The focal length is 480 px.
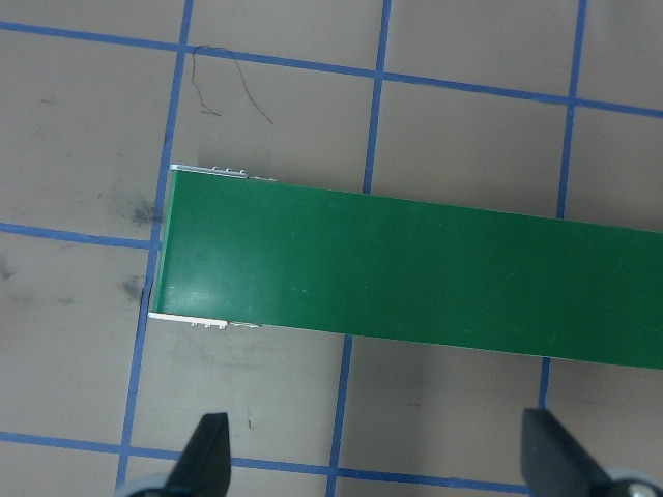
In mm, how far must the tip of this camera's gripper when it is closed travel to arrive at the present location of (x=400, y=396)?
430

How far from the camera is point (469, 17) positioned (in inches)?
23.59

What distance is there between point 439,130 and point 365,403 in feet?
1.12

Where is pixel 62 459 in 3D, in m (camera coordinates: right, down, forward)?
(-0.314, 0.243, 0.547)

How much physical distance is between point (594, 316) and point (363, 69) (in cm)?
38.8

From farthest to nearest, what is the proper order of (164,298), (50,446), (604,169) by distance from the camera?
(604,169), (50,446), (164,298)

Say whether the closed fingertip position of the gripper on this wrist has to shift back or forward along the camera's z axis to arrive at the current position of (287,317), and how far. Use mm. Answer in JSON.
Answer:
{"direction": "forward", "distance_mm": 336}

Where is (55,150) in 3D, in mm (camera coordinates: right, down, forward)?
(-332, -115, 566)

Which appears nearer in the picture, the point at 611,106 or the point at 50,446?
the point at 50,446

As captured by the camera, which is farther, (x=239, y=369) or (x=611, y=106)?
(x=611, y=106)

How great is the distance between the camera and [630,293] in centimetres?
51.7

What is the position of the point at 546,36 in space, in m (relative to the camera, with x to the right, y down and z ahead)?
(0.265, -0.266, 0.603)

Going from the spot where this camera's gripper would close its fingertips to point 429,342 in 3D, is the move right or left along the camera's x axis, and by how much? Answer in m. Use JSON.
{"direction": "right", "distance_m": 0.086}

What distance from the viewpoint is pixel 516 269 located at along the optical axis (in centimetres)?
51.1

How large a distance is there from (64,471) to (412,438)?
404 millimetres

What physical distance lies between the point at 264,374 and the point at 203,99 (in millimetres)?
336

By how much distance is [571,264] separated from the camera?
0.52m

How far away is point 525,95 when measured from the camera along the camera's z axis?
0.60m

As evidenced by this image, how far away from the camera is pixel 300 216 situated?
0.50 metres

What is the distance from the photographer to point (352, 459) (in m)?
0.56

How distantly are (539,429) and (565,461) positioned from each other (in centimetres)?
1.5

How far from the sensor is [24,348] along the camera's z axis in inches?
21.73

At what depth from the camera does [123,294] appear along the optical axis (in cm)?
56.1

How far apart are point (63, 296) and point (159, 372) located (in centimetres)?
14.2

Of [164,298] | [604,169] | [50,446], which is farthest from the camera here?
[604,169]

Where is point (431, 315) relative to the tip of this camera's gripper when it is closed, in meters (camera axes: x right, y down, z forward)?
(0.088, 0.013, 0.343)

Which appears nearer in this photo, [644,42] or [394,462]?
[394,462]
